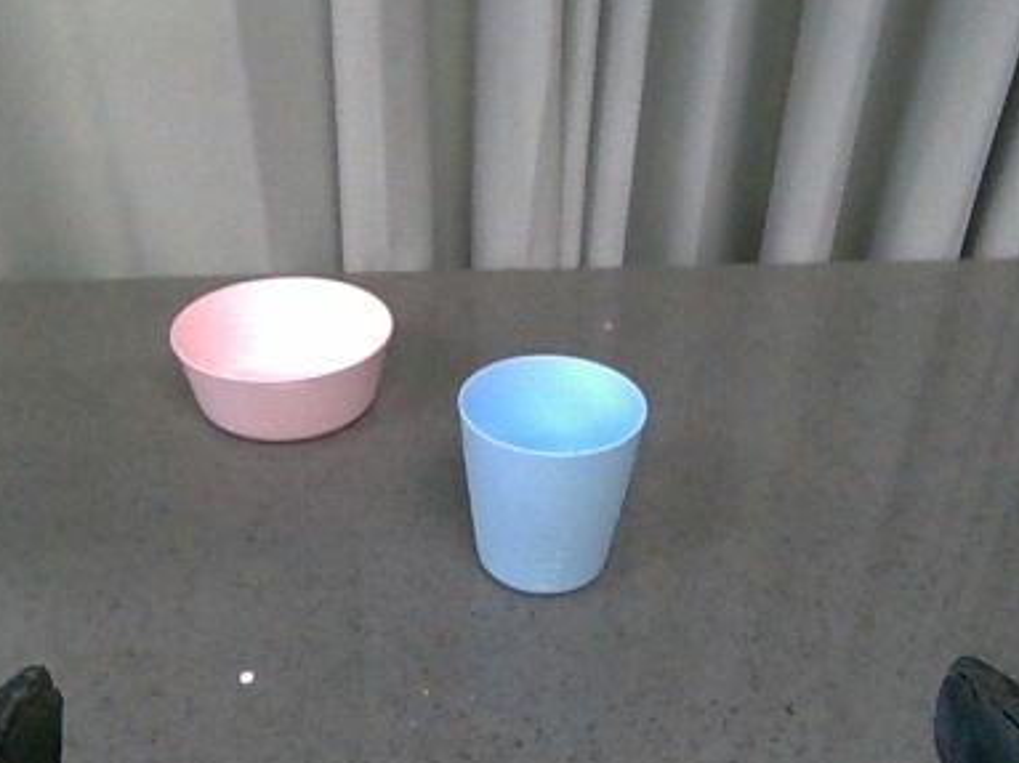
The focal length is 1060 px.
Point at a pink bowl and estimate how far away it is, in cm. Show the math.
Position in the image: (280, 354)
Opposite edges: (179, 358), (381, 358)
Apparent span = 381 - 179 = 202 px
Physical span ~ 11.2 cm
Depth = focal length * physical span / apparent span = 1060 * 11.2 / 202 = 58.8 cm
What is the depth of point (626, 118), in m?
0.673
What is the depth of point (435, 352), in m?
0.649
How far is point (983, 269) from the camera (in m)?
0.748
